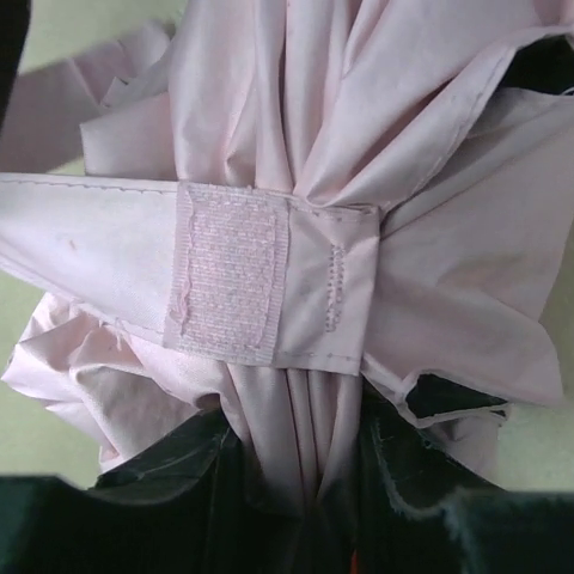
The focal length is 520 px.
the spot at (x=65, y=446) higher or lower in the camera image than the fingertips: Lower
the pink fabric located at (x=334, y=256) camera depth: 9.1 centimetres
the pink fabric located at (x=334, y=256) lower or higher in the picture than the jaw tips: Higher
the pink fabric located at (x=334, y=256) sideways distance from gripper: Right by 0.6 centimetres
